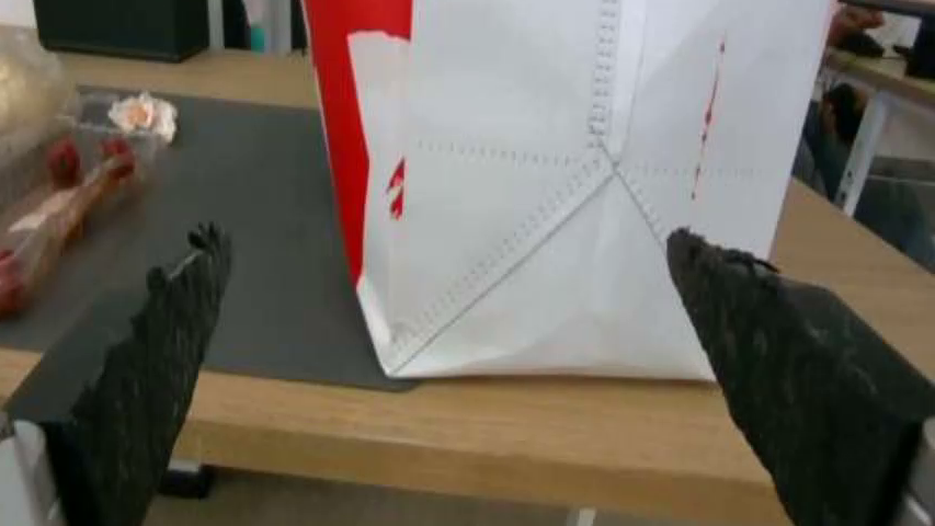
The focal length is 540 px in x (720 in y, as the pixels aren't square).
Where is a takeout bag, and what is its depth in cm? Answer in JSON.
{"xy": [585, 137], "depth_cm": 24.7}
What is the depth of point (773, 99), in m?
0.25
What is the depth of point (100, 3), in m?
0.75
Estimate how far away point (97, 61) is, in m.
0.74
